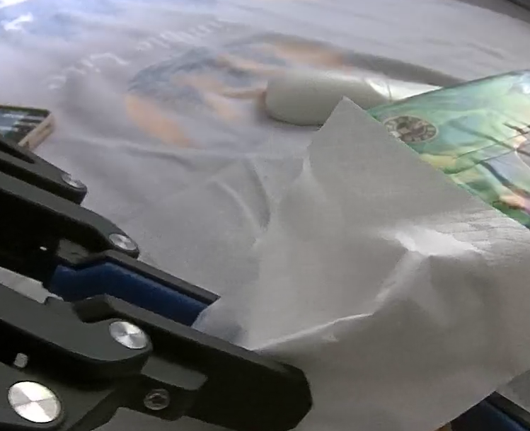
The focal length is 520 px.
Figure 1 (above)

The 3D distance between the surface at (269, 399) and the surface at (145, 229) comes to five inches.
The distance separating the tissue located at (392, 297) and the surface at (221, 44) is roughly thirteen inches.
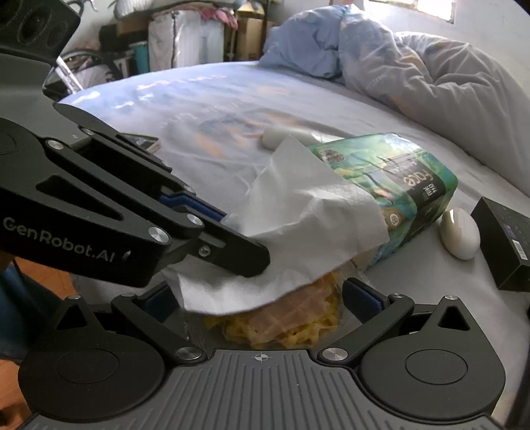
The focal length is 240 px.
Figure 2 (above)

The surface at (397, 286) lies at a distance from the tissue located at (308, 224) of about four inches.
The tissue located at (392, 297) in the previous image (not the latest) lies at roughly four inches from the camera.
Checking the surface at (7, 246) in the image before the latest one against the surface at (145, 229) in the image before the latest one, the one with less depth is the surface at (7, 246) in the image before the latest one.
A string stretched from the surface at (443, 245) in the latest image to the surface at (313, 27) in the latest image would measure thirty-six inches.
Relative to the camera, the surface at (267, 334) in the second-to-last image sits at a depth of four inches.
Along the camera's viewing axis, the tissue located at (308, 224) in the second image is five inches out.
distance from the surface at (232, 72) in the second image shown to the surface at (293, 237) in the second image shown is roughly thirty-one inches
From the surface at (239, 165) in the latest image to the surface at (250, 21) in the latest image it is fifty-eight inches.
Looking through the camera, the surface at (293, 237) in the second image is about five inches away.
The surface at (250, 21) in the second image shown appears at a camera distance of forty-five inches.
